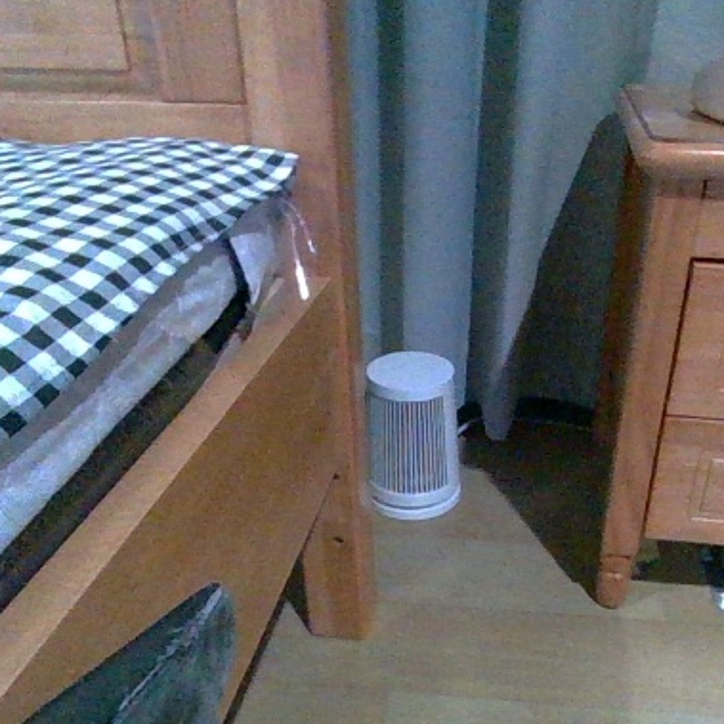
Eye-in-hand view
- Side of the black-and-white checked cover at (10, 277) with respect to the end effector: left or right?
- Left
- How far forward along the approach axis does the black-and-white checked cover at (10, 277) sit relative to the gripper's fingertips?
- 0.204 m
